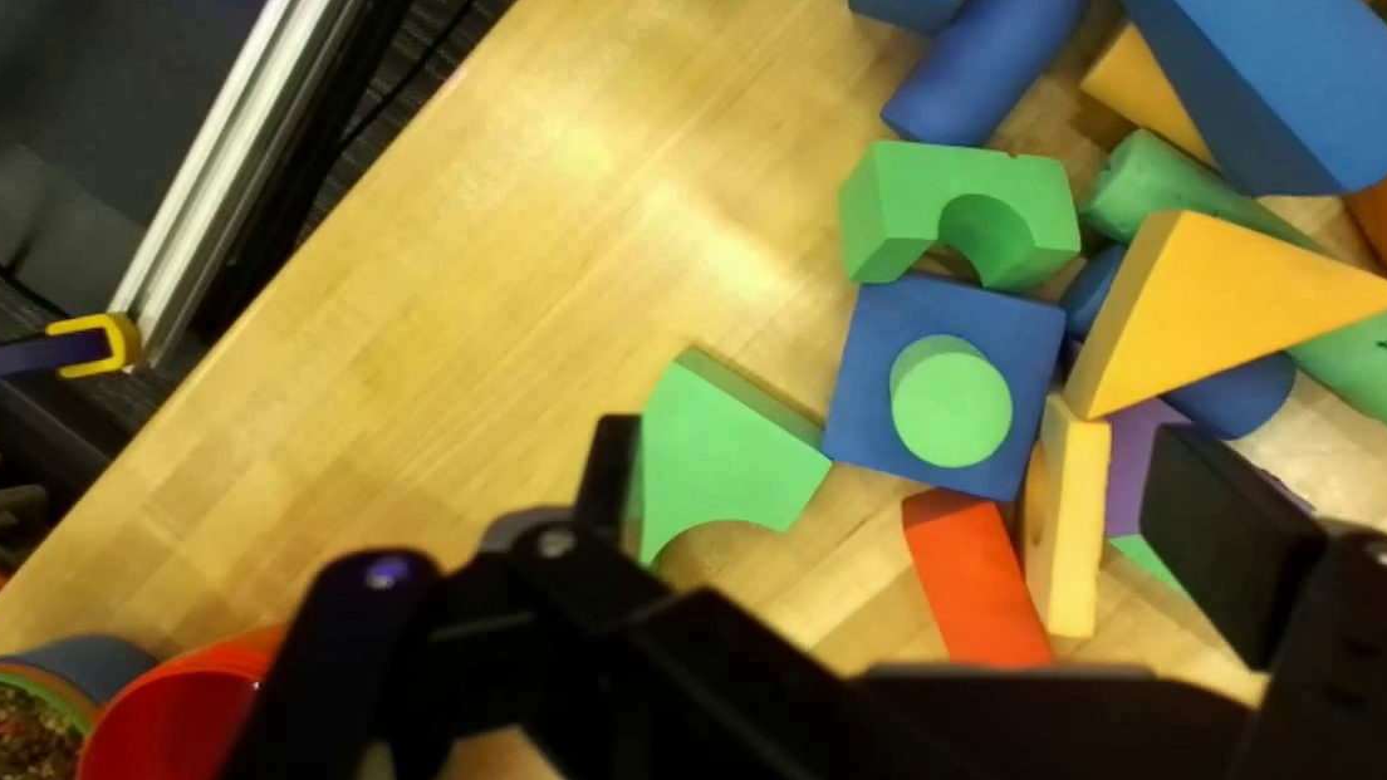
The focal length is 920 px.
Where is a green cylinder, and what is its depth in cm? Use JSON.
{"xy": [956, 407], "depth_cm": 30.0}
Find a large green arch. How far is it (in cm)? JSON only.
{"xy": [730, 451], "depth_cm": 36.4}
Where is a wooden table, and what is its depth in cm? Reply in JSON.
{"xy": [490, 313], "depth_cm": 40.9}
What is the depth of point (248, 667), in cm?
36.5
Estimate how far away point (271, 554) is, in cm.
44.5
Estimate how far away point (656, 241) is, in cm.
39.3
